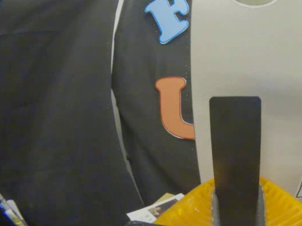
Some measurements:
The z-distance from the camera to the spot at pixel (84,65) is 860 mm.
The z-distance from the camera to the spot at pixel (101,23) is 893 mm.
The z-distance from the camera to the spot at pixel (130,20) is 941 mm.
